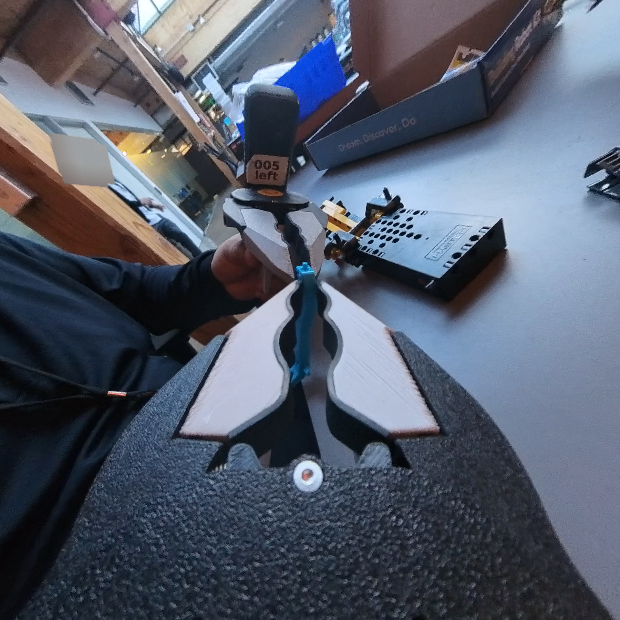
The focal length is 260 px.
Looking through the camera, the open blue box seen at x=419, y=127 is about 352 millimeters away.
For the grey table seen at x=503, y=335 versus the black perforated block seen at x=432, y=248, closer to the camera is the grey table.
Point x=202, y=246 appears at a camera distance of 4586 millimeters.
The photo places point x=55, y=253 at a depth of 335 millimeters.
